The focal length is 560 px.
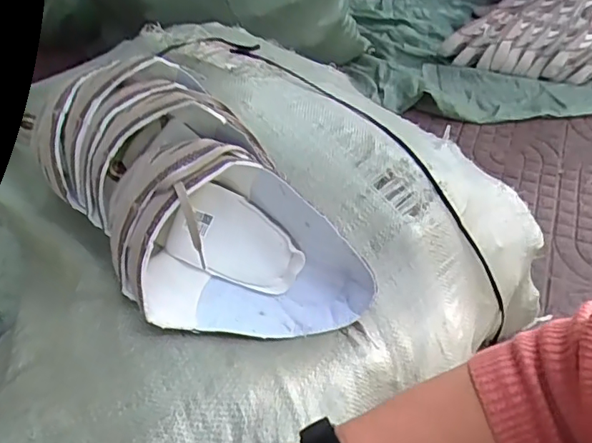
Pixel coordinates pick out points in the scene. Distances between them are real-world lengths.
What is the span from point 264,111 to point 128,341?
33.3 cm

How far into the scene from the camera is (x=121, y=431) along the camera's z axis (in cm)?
47.9

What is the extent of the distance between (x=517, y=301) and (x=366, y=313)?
401 millimetres

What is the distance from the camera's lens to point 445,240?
652 mm

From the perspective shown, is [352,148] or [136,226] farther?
[352,148]

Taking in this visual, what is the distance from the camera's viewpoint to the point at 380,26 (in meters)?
1.563

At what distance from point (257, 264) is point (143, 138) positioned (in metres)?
0.180

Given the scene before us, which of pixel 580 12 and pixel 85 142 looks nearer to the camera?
pixel 85 142

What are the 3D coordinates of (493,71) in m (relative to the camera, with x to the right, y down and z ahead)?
(0.520, -0.394, 1.461)

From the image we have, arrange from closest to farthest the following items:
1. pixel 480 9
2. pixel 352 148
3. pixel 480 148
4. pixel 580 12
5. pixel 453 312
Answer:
1. pixel 453 312
2. pixel 352 148
3. pixel 480 148
4. pixel 580 12
5. pixel 480 9

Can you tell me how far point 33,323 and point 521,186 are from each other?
1.065m

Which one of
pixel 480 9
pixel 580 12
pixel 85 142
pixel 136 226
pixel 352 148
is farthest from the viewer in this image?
pixel 480 9

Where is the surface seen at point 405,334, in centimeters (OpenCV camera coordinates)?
(11.7, 12.1, 59.5)

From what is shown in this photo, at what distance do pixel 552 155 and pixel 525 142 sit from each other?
0.068m

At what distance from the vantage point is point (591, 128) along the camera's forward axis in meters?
1.385

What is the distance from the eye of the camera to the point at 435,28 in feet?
5.265

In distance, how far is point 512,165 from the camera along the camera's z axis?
4.284 feet

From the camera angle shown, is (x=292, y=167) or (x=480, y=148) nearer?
(x=292, y=167)

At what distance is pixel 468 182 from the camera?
740mm

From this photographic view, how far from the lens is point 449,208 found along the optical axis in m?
0.670

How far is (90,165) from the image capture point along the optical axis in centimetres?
52.6

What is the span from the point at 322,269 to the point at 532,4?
1226mm

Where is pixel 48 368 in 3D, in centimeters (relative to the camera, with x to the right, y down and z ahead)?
(-23.4, 13.9, 52.7)
